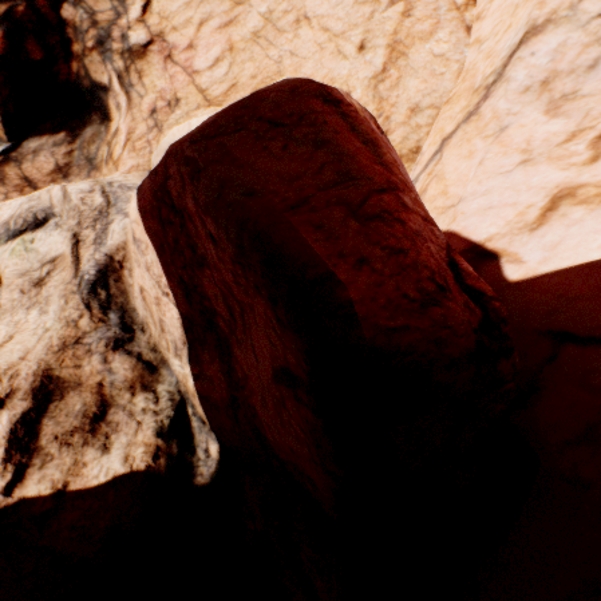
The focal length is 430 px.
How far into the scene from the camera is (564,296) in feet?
13.6

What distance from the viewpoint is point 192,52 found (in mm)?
12217

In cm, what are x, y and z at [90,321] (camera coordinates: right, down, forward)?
(-246, 24, 535)

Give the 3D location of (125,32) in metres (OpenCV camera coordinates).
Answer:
(-5.19, -8.04, 13.09)

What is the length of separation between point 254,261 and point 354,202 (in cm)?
71

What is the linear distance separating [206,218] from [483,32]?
957 centimetres

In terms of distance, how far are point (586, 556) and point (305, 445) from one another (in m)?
2.08

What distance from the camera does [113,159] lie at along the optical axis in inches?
504

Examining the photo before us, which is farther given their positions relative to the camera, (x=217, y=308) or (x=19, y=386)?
(x=19, y=386)

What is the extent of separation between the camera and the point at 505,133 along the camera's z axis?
6.94 meters

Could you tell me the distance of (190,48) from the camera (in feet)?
40.2

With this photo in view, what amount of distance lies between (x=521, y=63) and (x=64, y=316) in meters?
8.38

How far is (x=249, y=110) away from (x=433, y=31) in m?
9.04

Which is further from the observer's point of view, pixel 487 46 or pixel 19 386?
pixel 487 46

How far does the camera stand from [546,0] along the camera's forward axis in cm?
744

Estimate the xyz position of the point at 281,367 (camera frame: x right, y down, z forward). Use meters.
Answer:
(-0.10, 0.39, 2.59)

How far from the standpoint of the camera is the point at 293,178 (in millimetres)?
2758

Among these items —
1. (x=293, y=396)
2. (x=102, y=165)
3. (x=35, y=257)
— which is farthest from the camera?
(x=102, y=165)

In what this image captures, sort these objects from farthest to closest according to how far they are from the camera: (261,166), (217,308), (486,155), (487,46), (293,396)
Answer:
(487,46) > (486,155) > (217,308) > (261,166) > (293,396)

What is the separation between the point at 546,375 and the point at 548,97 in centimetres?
569

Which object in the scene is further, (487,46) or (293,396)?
(487,46)

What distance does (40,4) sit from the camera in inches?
516

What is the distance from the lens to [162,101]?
12.3m
